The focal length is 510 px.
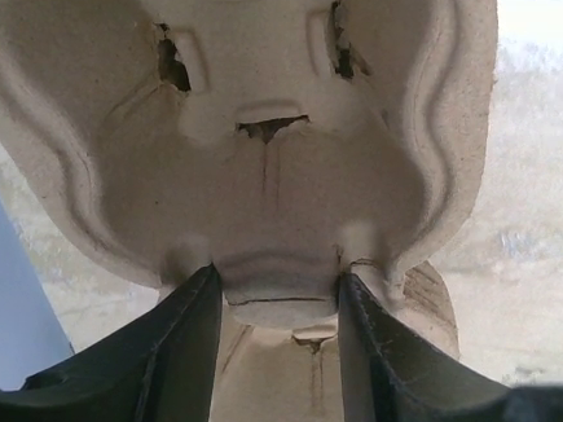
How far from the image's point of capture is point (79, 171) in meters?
0.118

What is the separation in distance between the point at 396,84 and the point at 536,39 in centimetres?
7.8

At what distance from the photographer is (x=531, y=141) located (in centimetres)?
18.0

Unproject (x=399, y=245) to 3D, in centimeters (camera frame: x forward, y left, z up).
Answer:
(13.0, -3.1, -0.9)

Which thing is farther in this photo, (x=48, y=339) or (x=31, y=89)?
(x=48, y=339)

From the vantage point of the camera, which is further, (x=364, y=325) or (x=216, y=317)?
(x=216, y=317)

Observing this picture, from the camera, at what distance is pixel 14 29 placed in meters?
0.100

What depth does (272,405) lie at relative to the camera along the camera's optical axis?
0.567 ft

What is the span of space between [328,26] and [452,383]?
0.323ft

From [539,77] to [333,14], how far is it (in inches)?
3.13

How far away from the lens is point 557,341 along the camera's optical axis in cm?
25.7

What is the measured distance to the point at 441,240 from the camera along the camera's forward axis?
126 millimetres

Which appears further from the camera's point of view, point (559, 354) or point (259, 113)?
point (559, 354)

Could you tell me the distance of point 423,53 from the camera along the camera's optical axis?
0.313 feet

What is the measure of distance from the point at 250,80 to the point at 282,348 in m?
0.095

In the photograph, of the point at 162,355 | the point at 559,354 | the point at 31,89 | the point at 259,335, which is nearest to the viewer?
the point at 162,355

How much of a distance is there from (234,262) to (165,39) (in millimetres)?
64

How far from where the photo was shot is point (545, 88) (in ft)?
0.543

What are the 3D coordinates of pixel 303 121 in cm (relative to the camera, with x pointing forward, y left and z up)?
(15.3, -0.7, 2.7)

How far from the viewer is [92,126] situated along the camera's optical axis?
117 mm

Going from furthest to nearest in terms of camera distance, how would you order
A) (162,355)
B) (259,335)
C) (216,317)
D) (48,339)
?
(48,339) > (259,335) > (216,317) > (162,355)

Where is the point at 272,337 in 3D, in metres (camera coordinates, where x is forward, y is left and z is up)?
(0.183, 0.003, -0.045)

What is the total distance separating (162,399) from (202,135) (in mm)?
90
